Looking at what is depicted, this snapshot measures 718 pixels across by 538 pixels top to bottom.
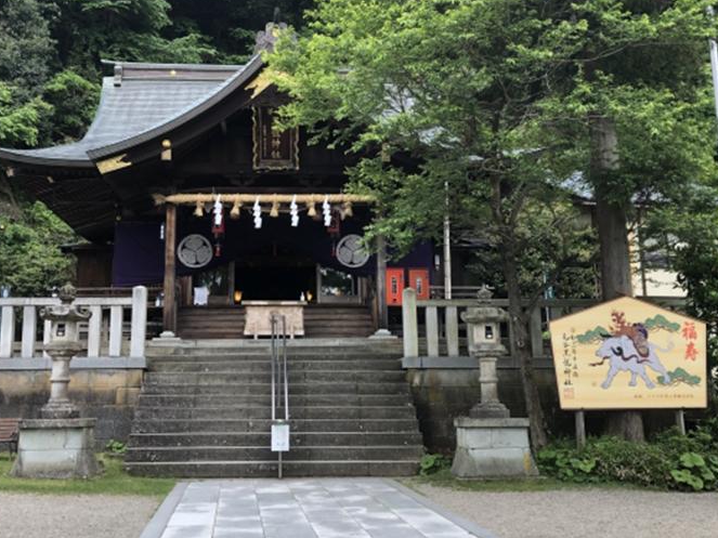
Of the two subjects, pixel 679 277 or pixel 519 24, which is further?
pixel 679 277

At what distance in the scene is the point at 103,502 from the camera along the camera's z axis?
7.05 meters

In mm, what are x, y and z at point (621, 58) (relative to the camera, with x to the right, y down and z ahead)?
(3839, -3080, 9671)

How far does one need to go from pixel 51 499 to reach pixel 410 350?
5.85 metres

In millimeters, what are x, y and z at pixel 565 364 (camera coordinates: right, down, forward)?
(2948, 1361, 9352)

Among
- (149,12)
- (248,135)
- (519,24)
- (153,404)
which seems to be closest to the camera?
(519,24)

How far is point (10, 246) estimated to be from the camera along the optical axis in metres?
24.2

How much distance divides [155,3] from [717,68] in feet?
101

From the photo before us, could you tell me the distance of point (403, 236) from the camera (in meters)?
9.24

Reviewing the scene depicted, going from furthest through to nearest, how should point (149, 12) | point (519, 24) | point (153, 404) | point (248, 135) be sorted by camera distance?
point (149, 12), point (248, 135), point (153, 404), point (519, 24)

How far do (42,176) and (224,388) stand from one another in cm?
660

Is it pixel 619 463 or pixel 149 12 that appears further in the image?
pixel 149 12

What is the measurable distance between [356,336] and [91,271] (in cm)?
843

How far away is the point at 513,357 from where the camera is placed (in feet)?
35.8

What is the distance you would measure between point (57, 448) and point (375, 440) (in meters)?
4.34

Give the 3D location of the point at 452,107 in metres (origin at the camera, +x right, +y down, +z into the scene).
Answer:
(1.23, -2.14, 8.67)

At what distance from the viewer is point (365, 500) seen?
725cm

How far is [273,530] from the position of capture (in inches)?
229

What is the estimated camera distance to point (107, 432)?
33.9 feet

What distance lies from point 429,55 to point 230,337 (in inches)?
334

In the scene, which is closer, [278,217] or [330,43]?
[330,43]

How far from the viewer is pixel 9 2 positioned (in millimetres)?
30346

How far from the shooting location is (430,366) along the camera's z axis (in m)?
10.8
